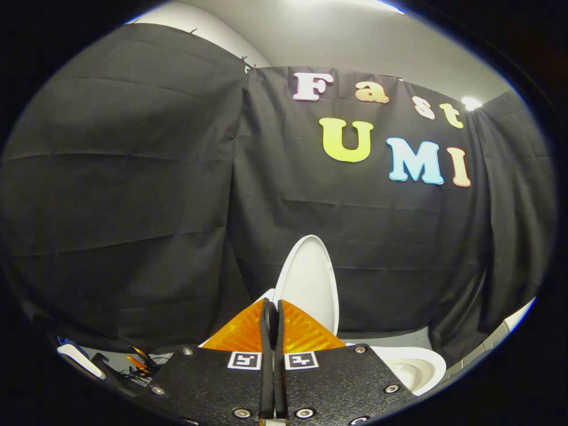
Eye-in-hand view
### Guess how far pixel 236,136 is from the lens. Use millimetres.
1042 mm

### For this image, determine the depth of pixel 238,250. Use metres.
1.066 m

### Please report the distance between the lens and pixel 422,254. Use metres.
0.910 m

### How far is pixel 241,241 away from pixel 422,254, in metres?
1.073 m

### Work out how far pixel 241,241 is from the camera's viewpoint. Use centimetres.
105.6 cm

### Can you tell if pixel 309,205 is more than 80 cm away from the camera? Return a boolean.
True

